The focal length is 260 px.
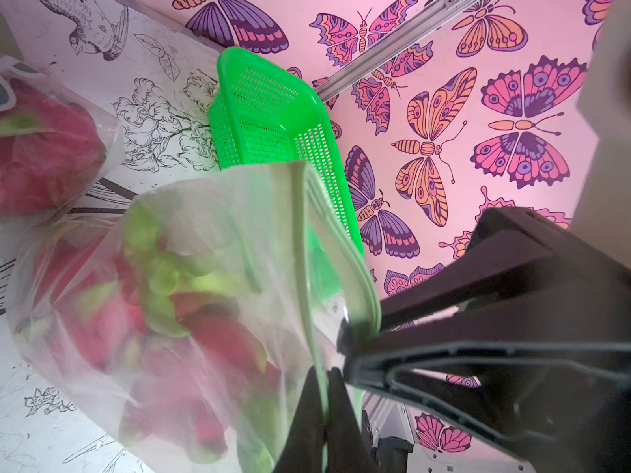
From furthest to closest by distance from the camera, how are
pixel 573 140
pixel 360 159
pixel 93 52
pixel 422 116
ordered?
pixel 360 159
pixel 422 116
pixel 573 140
pixel 93 52

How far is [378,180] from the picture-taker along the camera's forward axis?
714mm

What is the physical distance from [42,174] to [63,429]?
0.207 meters

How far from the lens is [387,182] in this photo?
27.60 inches

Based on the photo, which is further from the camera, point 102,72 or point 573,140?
point 573,140

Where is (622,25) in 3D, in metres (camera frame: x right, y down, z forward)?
(0.079, -0.050, 0.063)

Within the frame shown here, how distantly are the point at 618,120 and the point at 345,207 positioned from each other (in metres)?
0.478

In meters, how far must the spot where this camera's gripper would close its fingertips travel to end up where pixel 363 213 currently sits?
0.679

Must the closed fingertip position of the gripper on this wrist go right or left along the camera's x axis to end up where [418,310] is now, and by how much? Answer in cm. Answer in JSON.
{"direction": "right", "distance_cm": 3.2}

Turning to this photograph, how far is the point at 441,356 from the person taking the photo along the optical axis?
81 mm

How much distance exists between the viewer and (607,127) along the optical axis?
7.4 centimetres

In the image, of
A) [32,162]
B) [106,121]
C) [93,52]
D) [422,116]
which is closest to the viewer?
[32,162]

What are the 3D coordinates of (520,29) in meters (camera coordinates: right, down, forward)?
(0.413, -0.388, 0.506)

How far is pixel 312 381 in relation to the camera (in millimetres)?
85

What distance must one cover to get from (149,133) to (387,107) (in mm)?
549

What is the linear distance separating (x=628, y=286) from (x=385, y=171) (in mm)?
653

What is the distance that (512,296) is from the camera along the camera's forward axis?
9.8cm

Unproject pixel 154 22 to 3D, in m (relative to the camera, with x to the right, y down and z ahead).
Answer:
(-0.242, -0.303, 0.406)

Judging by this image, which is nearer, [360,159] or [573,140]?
[573,140]

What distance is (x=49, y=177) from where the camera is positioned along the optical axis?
21.6 cm

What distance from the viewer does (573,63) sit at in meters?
0.467

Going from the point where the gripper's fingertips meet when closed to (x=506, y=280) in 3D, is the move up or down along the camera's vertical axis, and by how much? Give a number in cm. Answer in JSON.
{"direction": "up", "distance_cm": 3.4}

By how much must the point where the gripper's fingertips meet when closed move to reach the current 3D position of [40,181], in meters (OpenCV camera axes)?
(-0.214, -0.089, 0.115)

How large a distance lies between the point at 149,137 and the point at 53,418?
29.7 centimetres

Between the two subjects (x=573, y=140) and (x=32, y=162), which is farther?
(x=573, y=140)

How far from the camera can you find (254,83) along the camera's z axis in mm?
451

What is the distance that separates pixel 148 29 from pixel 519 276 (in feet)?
1.742
